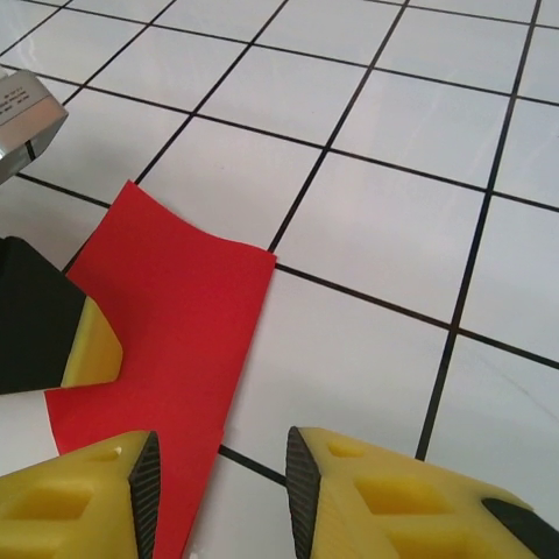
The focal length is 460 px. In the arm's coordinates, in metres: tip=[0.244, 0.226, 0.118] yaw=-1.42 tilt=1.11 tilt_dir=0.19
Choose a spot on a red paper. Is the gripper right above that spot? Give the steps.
Red paper: at (179, 291)
Where the gripper would land: (245, 537)
Offset right in the image ≈ -0.029 m
Offset up in the image ≈ 0.115 m
Image right, in the arm's axes = (cos(yaw), sin(yaw)) = (cos(-1.42), sin(-1.42)) = (0.150, -0.989)
Image up, in the arm's axes = (-sin(yaw), cos(yaw)) = (0.989, 0.150)
Move = offset right × image right + offset up × image up = -0.029 × (0.150, -0.989) + 0.115 × (0.989, 0.150) = (0.109, 0.046) m
Goal = tip + move = (0.244, 0.226) + (0.109, 0.046) = (0.353, 0.272) m
Length of the move = √(0.109² + 0.046²) = 0.118 m
Lined up (within 0.02 m)? 0.118 ≥ 0.02, so no
